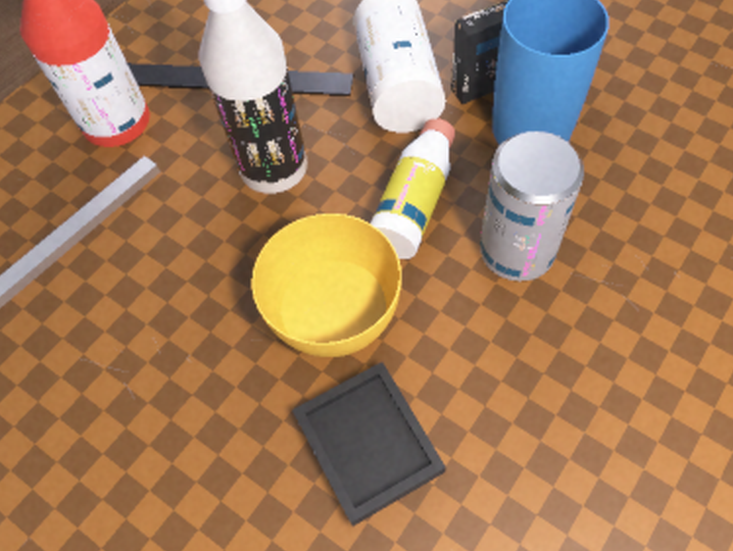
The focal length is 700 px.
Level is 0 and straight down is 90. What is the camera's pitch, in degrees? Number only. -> 61
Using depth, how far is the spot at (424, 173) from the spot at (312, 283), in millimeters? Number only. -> 134
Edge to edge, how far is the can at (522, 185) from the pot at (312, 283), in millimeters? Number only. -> 77
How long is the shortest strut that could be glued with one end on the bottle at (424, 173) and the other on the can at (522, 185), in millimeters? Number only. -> 46
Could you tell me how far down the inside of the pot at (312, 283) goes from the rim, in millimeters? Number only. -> 53
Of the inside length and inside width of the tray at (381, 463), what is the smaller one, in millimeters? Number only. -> 64
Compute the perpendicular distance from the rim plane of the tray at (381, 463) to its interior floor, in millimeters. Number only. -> 10
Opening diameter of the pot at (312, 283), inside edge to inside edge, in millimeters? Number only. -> 111
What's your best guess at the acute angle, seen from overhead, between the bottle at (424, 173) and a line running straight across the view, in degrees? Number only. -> 69
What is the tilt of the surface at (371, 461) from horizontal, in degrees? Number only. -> 0
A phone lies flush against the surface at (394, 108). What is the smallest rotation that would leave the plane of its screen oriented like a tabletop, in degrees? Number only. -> 90
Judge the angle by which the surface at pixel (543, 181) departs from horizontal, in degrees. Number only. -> 0
